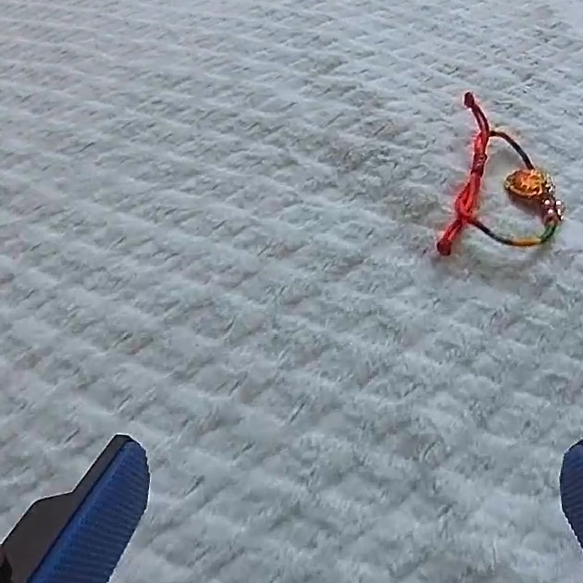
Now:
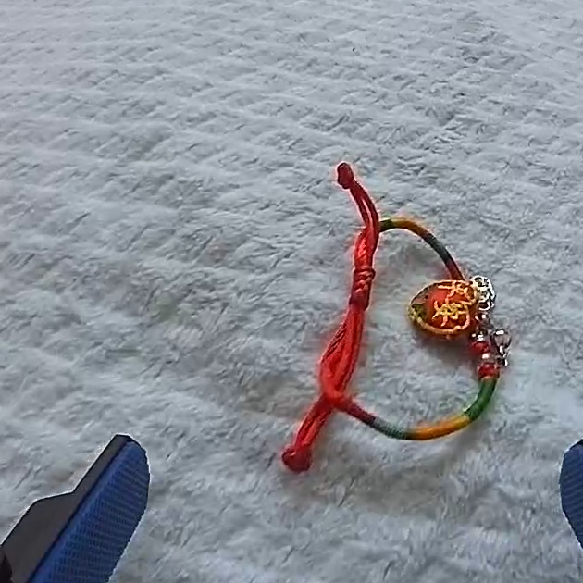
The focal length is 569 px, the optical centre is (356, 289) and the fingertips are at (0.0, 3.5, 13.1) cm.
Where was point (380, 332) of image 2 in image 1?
[487, 191]
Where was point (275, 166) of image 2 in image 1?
[418, 91]
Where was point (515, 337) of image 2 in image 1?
[567, 210]
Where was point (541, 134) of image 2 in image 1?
out of view
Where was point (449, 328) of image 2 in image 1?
[529, 193]
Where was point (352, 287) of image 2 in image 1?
[473, 163]
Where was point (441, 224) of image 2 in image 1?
[523, 140]
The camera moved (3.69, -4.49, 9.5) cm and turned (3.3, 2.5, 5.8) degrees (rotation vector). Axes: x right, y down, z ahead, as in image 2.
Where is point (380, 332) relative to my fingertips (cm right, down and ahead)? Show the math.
Same point in image 1: (487, 191)
Lens distortion: small
Without the rotation = (487, 191) rotated by (-3.3, -2.5, -5.8) degrees = (451, 214)
Shift in y = 214 − 332 = -118 px
Pixels from centre = 214 − 289 = -75 px
Depth = (focal length × move down − pixels from centre × move ahead) / shift = (569 × (-4.49) − (-75) × 9.5) / (-118) = (-2554.81 − (-712.5)) / (-118) = -1842.31 / (-118) = 15.6 cm
Right of the camera = (x − centre x) × depth / focal length = (380 − 356) × 15.6 / 569 = 0.7 cm
Down from the camera = (y − centre y) × depth / focal length = (332 − 289) × 15.6 / 569 = 1.2 cm
From the fingertips = (right, down, depth) − fingertips = (0.7, 1.2, 15.6) − (0.0, 3.5, 13.1) = (0.7, -2.3, 2.5) cm
If I closed now, would that point be between the fingertips? no
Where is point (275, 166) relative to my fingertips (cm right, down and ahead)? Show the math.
Same point in image 1: (418, 91)
Lens distortion: small
Without the rotation = (418, 91) rotated by (-3.3, -2.5, -5.8) degrees = (374, 124)
Shift in x = 374 − 275 = 99 px
Pixels from centre = 374 − 356 = 18 px
Depth = (focal length × move right − pixels from centre × move ahead) / shift = (569 × 3.69 − 18 × 9.5) / 99 = (2099.61 − 171) / 99 = 1928.61 / 99 = 19.5 cm
Right of the camera ≈ -2.9 cm
Down from the camera ≈ -4.3 cm
From the fingertips = (right, down, depth) − fingertips = (-2.9, -4.3, 19.5) − (0.0, 3.5, 13.1) = (-2.9, -7.8, 6.4) cm
If I closed now, would that point be between the fingertips? no
